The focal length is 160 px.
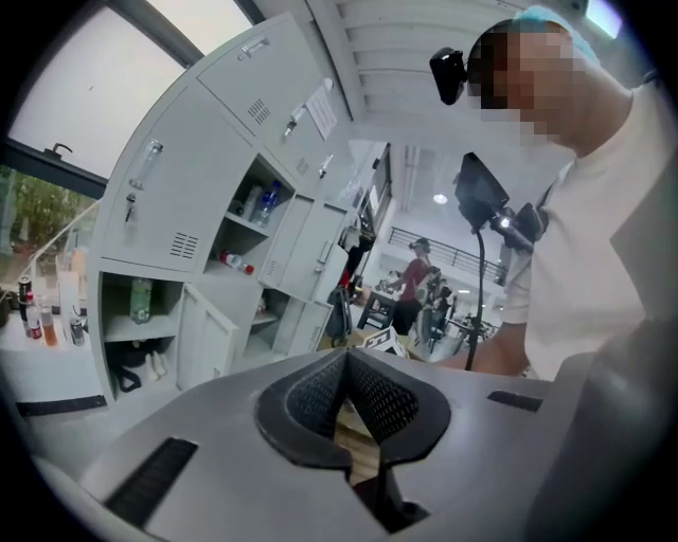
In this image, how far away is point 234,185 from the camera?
1.304 ft

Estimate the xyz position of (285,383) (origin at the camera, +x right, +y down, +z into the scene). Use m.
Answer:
(-0.026, 0.052, 0.061)

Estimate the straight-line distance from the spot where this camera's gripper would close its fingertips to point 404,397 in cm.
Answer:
5.5

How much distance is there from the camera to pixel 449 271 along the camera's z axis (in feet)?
19.04

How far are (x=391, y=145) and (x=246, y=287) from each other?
16.562 ft

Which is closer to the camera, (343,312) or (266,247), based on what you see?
(266,247)

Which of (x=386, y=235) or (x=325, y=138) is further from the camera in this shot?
(x=386, y=235)

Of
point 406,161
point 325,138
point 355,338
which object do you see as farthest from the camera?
point 406,161

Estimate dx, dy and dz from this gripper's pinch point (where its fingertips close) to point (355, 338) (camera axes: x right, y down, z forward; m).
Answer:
(0.084, 0.491, 1.099)

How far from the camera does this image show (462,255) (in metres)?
5.66

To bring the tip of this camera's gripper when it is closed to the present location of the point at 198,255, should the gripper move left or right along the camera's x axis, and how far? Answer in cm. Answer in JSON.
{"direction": "left", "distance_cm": 43.1}

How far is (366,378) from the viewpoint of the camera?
0.08 meters

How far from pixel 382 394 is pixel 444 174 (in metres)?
5.98

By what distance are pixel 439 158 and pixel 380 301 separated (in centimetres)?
461.8

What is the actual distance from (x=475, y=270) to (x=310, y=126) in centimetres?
739.8

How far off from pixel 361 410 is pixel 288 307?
921 millimetres

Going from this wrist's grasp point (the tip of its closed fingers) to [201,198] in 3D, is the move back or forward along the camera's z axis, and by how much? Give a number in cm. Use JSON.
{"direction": "forward", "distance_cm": 21.4}

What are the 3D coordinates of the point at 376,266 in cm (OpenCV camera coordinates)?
(130.1, -14.4, 626.8)

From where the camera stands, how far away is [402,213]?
20.281ft

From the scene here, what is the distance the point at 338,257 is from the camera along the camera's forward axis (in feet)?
4.14

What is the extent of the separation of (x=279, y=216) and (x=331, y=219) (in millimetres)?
243

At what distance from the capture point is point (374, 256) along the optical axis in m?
6.25

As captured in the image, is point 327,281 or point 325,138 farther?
point 327,281

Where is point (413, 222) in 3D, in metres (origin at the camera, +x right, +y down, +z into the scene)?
(2.840, -1.921, 6.079)

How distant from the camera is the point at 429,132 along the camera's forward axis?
117.5 centimetres

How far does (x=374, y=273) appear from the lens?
6.20 meters

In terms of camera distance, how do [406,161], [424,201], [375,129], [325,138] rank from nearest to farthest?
[325,138] → [375,129] → [406,161] → [424,201]
